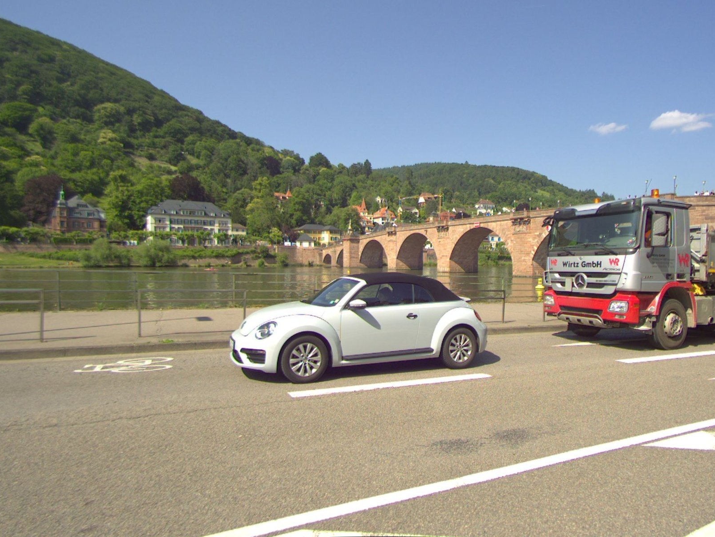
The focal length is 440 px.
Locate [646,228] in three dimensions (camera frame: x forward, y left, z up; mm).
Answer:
(8930, -6131, 810)

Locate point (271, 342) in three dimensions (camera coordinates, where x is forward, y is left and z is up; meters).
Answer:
(5.92, 1.13, -0.94)

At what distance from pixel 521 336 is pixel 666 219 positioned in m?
3.87

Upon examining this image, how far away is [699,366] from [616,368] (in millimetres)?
1491

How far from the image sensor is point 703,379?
6.02 m

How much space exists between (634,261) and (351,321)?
6104 mm

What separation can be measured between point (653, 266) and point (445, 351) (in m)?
5.11

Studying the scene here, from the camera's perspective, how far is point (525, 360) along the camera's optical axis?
749cm

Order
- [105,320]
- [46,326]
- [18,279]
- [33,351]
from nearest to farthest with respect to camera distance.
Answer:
1. [33,351]
2. [46,326]
3. [105,320]
4. [18,279]

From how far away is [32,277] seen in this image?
12.0 m

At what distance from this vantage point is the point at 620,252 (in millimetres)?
8570

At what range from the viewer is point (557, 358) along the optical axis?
7.47 m

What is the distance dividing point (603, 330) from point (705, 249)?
3.03 m

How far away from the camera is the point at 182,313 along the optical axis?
1192 cm

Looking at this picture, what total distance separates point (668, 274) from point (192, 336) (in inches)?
384

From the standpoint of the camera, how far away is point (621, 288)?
8602mm

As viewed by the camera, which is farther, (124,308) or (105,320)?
(124,308)

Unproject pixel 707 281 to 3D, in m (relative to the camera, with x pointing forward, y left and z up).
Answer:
(10.81, -9.08, -0.33)

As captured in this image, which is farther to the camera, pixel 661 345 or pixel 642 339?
pixel 642 339

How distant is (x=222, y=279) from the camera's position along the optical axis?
45.3 feet

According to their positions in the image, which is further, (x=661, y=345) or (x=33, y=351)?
(x=661, y=345)

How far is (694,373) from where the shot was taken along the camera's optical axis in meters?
6.32

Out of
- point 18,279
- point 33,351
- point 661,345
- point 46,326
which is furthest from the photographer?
point 18,279
